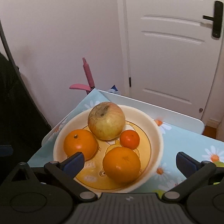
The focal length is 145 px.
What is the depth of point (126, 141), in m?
0.253
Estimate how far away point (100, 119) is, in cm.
24.9
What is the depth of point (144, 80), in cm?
131.3
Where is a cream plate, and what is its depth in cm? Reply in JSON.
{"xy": [156, 135], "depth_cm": 25.8}
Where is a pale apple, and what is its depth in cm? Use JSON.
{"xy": [106, 120], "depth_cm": 24.6}
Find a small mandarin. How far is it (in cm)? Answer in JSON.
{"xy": [129, 139], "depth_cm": 25.3}
